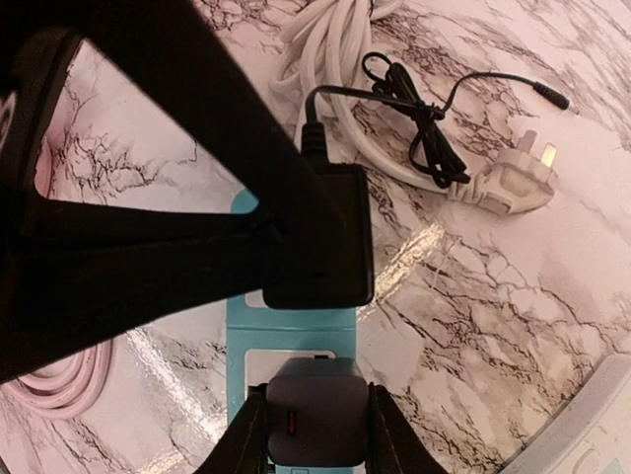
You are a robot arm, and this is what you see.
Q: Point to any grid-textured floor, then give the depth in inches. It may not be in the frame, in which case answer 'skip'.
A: skip
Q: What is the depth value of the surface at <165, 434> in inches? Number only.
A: 5.5
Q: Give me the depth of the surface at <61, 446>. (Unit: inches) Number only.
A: 5.5
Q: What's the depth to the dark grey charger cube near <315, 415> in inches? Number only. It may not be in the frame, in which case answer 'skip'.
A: 3.2
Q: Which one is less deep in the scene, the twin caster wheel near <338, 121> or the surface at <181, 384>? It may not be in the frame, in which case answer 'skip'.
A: skip
